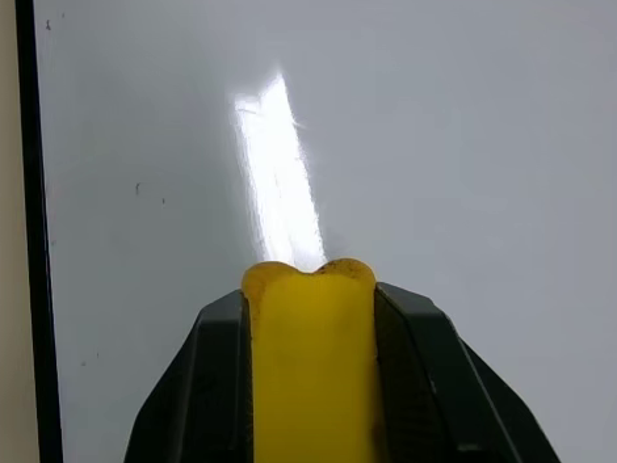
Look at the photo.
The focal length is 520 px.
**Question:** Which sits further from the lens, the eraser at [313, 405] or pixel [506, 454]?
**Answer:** eraser at [313, 405]

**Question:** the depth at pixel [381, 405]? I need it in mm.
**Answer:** 87

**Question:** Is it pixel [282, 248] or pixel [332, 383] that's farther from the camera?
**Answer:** pixel [282, 248]

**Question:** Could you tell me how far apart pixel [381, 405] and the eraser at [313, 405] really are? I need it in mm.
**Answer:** 12

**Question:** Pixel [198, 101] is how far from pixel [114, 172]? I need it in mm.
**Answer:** 28

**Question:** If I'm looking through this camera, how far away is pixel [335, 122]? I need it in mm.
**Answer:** 137

